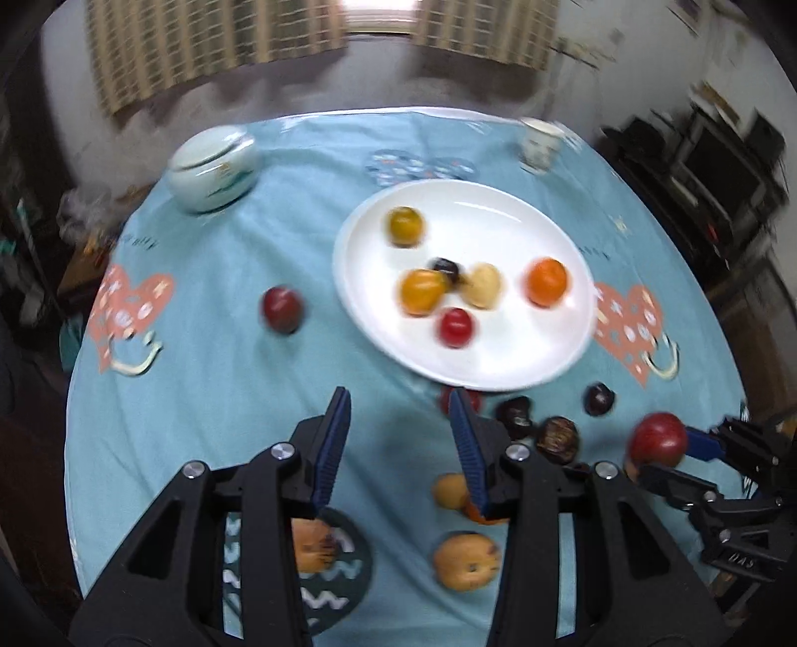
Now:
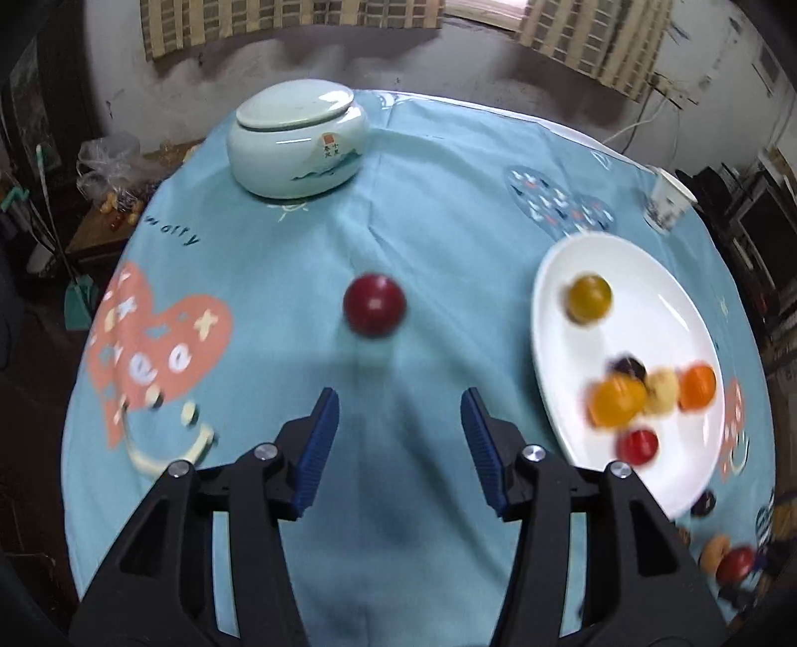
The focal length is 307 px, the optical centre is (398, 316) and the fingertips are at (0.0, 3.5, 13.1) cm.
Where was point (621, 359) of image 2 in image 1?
[436, 262]
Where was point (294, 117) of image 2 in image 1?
[202, 156]
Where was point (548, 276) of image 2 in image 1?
[365, 216]
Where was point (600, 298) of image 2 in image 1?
[407, 222]
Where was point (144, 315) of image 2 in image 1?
[124, 291]
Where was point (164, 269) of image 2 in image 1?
[135, 266]
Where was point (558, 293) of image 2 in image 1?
[380, 228]
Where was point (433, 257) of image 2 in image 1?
[295, 225]
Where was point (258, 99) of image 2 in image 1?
[183, 148]
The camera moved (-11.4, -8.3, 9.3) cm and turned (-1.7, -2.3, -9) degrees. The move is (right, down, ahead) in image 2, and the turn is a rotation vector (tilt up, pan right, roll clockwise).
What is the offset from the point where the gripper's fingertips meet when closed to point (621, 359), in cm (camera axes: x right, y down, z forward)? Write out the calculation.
Same point in image 1: (436, 262)
Lens distortion: too large to triangulate
Depth by eye ≈ 18.0 cm
Right of the camera ≈ 16.4 cm
Down from the camera ≈ 3.2 cm
Offset = (right, down, depth) − fingertips = (16.4, 3.2, 18.0) − (0.0, 3.5, 13.1) = (16.4, -0.3, 4.9) cm
If I closed now, would that point be between the fingertips? no
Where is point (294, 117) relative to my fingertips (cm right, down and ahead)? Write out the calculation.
Same point in image 1: (202, 156)
Lens distortion: too large to triangulate
Depth by eye ≈ 19.2 cm
Right of the camera ≈ -8.1 cm
Down from the camera ≈ -15.5 cm
Offset = (right, down, depth) − fingertips = (-8.1, -15.5, 19.2) − (0.0, 3.5, 13.1) = (-8.1, -19.0, 6.1) cm
If I closed now, would that point be between the fingertips? no
